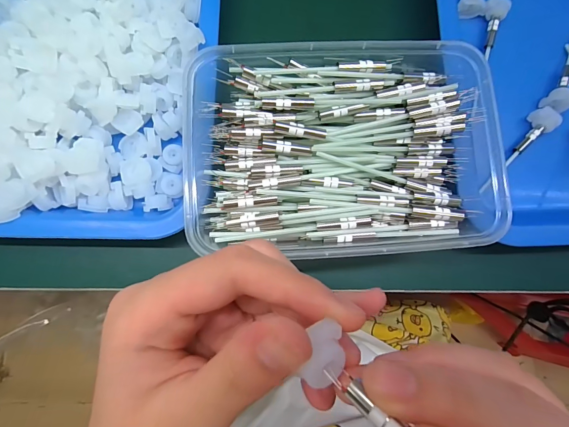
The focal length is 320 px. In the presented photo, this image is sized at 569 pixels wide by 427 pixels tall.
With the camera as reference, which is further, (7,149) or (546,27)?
(546,27)

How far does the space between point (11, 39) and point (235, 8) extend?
0.488ft

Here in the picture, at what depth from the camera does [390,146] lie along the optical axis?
0.179 meters

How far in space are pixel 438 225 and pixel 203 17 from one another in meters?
0.196

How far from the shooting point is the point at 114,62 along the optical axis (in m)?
0.198

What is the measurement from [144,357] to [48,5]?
0.753ft

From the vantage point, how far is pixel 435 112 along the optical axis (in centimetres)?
17.3

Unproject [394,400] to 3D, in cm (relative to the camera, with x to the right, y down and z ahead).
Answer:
(2.6, 4.5, 7.8)

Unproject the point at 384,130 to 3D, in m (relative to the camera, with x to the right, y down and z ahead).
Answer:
(0.056, -0.047, 0.178)

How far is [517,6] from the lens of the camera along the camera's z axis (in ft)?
1.146

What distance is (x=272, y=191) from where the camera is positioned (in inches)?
6.68

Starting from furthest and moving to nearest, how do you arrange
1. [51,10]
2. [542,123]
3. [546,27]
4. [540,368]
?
[540,368]
[546,27]
[542,123]
[51,10]

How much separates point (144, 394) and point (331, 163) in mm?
134

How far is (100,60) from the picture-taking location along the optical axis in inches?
7.74

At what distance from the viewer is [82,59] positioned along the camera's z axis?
19.4cm

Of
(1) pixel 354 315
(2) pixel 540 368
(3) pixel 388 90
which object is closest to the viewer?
(1) pixel 354 315

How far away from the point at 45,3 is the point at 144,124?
99mm

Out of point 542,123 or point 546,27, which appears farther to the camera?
point 546,27

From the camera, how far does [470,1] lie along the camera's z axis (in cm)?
23.3

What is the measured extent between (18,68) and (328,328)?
23.8cm

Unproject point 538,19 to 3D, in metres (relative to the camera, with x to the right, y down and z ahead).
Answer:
(0.273, -0.208, 0.335)

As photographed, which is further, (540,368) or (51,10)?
(540,368)

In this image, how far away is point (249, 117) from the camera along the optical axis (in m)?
0.167
